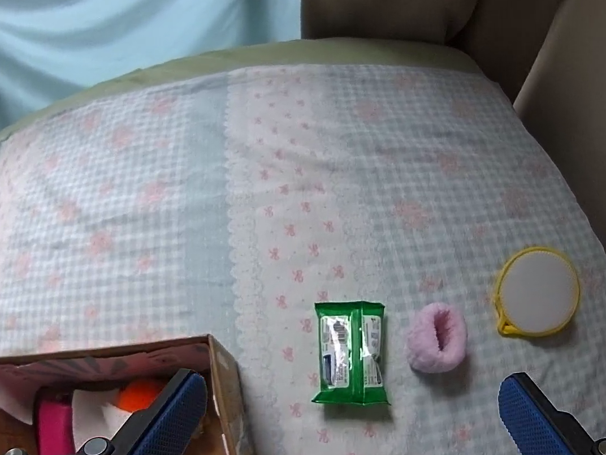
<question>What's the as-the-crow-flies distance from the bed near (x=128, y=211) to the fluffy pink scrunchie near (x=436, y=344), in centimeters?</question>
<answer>43.8 centimeters</answer>
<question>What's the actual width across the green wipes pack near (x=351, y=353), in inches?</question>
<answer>2.6 inches</answer>
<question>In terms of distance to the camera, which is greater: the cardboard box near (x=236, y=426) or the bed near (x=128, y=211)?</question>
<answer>the bed</answer>
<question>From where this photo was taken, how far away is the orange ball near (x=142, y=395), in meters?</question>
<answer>0.277 meters</answer>
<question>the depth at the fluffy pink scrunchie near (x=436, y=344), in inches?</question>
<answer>13.3 inches</answer>
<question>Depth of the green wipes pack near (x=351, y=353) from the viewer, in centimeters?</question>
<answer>34.9 centimeters</answer>
